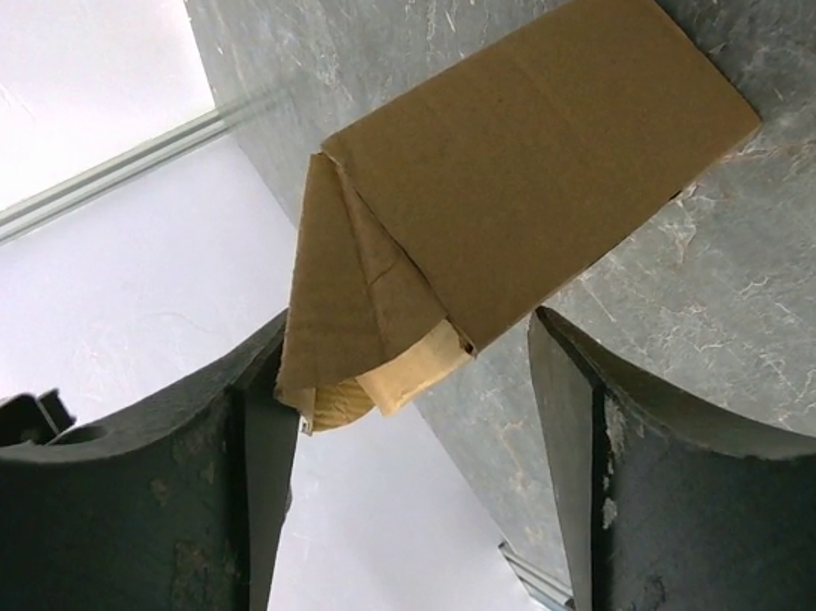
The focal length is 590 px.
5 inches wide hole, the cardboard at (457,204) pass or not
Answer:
yes
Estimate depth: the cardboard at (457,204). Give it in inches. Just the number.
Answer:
4.7
